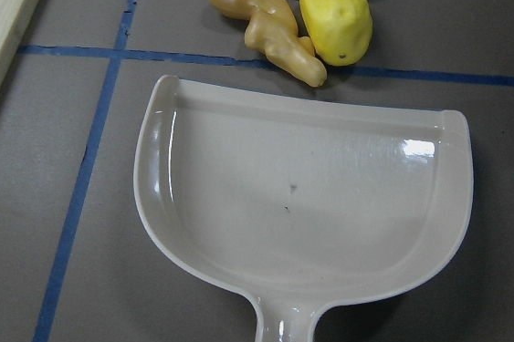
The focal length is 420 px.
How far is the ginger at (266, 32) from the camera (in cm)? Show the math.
True span: about 4.8 cm
Edge pixels: (250, 47), (292, 12)
Apparent span = sqrt((292 - 250)^2 + (47 - 12)^2) = 55 px
Depth = focal length * true span / apparent span = 420 * 4.8 / 55 = 36.7 cm
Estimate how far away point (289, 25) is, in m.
0.353
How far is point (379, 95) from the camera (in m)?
0.354
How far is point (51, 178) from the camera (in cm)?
31.7
